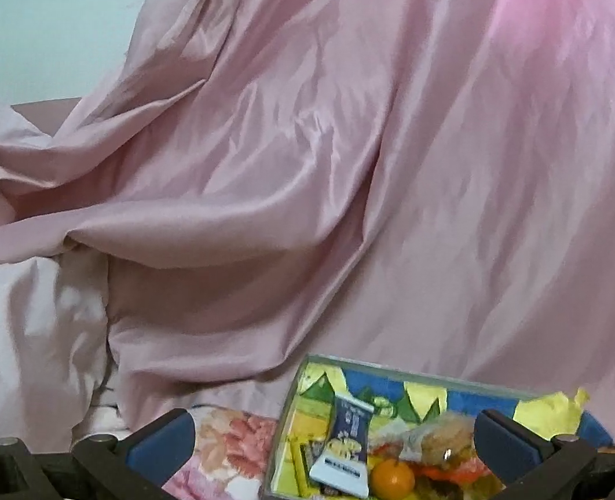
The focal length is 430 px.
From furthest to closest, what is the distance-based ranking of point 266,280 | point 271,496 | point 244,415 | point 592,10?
1. point 592,10
2. point 266,280
3. point 244,415
4. point 271,496

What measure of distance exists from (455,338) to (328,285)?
0.20 metres

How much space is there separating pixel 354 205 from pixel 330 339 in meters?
0.18

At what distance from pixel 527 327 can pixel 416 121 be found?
303 millimetres

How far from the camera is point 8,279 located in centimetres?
24.7

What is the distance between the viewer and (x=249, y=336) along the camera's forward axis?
0.46 meters

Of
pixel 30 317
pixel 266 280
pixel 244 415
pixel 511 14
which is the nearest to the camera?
pixel 30 317

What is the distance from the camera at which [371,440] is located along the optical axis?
364mm

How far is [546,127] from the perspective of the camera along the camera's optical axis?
0.51 meters

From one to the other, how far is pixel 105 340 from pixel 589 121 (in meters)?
0.63

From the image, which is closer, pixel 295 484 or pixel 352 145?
pixel 295 484

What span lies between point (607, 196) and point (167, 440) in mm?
586

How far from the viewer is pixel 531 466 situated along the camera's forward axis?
0.09 metres

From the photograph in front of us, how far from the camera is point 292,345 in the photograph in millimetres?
456

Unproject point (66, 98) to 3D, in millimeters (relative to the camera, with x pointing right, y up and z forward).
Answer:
(-443, 293, 679)

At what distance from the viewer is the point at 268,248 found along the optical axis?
38.0cm

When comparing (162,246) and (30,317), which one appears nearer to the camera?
(30,317)

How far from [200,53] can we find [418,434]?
431 millimetres

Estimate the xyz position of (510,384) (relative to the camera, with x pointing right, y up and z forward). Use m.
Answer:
(0.282, -0.182, 0.534)

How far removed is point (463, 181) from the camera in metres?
0.56

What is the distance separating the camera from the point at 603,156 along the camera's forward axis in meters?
0.47

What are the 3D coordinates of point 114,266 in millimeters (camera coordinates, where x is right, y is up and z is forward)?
(-175, -10, 368)

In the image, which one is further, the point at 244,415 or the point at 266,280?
the point at 266,280
